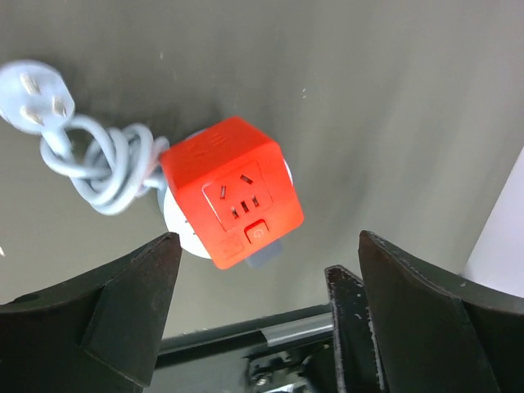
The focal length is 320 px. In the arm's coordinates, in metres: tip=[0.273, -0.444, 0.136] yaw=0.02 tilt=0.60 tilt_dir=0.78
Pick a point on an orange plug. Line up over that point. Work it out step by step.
Orange plug: pixel (230, 183)
Where the gripper would land: (244, 210)
Gap right in the picture ≈ -0.007 m
Gap up in the picture ≈ 0.017 m
Picture right, in the arm's axes = (cos(yaw), sin(yaw)) = (cos(0.02), sin(0.02)) = (1.000, 0.020)
Picture up, in the arm's axes = (-sin(yaw), cos(yaw)) = (-0.020, 1.000)
Move = gap right * picture right + gap up * picture up = -0.007 * (1.000, 0.020) + 0.017 * (-0.020, 1.000) = (-0.007, 0.017) m
New position = tip + move = (0.273, -0.444) + (-0.007, 0.017) = (0.266, -0.427) m
Length of the move = sqrt((-0.007)^2 + 0.017^2) = 0.018 m
Lined up to begin with (within 0.02 m)? 0.018 < 0.02, so yes
